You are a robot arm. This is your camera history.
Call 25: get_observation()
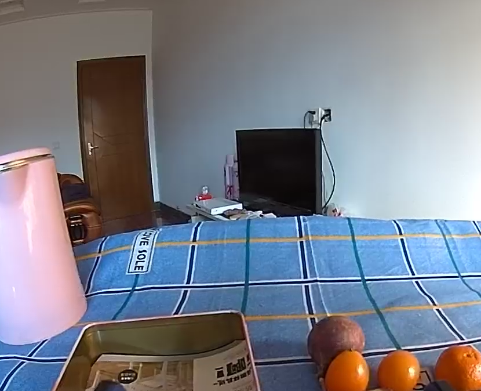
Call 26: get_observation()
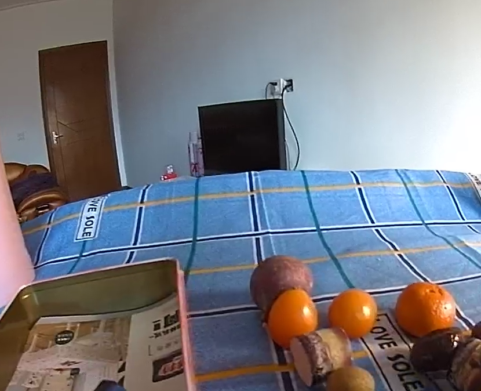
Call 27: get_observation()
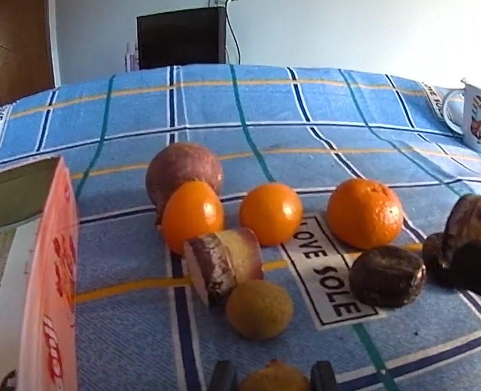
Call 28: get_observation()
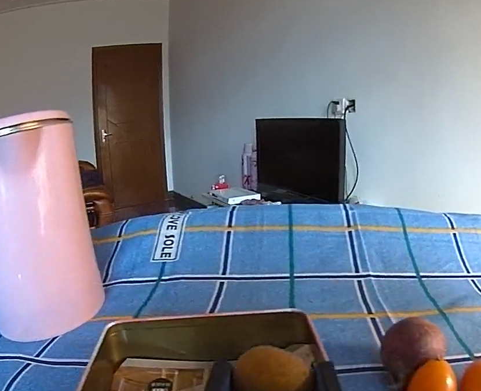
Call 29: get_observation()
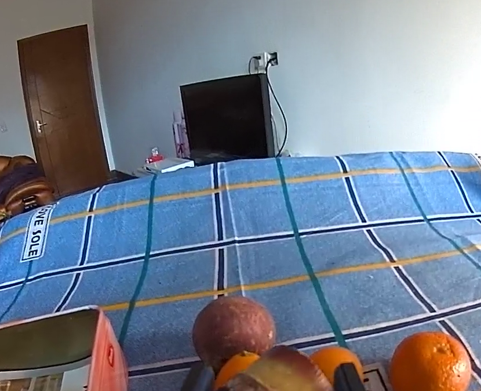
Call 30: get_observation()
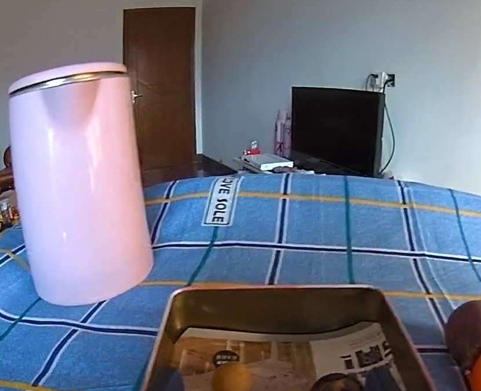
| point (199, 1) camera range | 4.06 m |
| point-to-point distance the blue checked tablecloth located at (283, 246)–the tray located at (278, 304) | 0.15 m |
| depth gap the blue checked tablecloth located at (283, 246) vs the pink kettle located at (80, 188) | 0.10 m |
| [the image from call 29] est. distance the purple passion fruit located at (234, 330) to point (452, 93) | 1.25 m |
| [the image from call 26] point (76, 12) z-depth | 3.70 m |
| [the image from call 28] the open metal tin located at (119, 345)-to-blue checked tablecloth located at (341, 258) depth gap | 0.17 m |
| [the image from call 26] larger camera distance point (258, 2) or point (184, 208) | point (258, 2) |
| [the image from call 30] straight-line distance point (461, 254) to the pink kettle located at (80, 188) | 0.41 m |
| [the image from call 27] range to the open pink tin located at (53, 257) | 0.14 m |
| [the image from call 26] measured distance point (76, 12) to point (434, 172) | 4.61 m |
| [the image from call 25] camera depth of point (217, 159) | 3.03 m |
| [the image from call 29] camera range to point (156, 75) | 2.78 m |
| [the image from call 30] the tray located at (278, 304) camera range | 0.24 m |
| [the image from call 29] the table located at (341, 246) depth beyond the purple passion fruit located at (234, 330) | 0.16 m |
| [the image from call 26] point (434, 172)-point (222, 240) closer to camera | point (222, 240) |
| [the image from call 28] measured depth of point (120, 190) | 4.26 m |
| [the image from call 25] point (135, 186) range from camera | 4.47 m |
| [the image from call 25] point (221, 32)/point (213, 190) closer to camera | point (221, 32) |
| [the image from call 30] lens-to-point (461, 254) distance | 0.36 m |
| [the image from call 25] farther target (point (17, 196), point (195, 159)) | point (195, 159) |
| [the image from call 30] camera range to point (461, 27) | 1.20 m |
